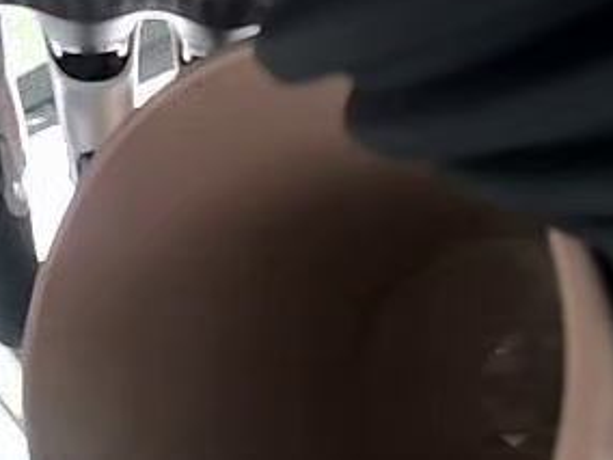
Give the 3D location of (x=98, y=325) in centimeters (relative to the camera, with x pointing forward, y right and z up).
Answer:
(11.2, -3.7, -1.7)

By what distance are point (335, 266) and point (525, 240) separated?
3.9 centimetres

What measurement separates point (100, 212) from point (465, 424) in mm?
89

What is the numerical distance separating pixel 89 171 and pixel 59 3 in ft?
0.080

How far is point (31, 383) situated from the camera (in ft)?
0.338

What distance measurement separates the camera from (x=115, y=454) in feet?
0.358

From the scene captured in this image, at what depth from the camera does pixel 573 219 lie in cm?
6.5

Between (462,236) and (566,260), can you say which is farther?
(462,236)

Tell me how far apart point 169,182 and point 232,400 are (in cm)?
4.8

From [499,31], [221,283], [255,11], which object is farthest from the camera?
[221,283]

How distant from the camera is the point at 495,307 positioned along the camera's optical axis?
5.72 inches

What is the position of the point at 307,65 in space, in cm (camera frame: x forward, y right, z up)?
(6.5, 0.0, 1.5)

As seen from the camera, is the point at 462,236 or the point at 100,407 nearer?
the point at 100,407

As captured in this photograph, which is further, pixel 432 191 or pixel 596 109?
pixel 432 191

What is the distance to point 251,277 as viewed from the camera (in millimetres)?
129

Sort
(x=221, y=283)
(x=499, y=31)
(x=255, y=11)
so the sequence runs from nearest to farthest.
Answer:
1. (x=499, y=31)
2. (x=255, y=11)
3. (x=221, y=283)

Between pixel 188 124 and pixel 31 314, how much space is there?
0.133 feet

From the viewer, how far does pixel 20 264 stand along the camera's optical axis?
0.131 metres

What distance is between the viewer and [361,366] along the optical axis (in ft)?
0.494

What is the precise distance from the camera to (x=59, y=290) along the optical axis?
106 millimetres

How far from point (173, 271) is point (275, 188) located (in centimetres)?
2.3

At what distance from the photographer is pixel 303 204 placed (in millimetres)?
124

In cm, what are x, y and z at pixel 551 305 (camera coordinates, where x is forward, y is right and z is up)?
(13.9, 4.8, -1.6)
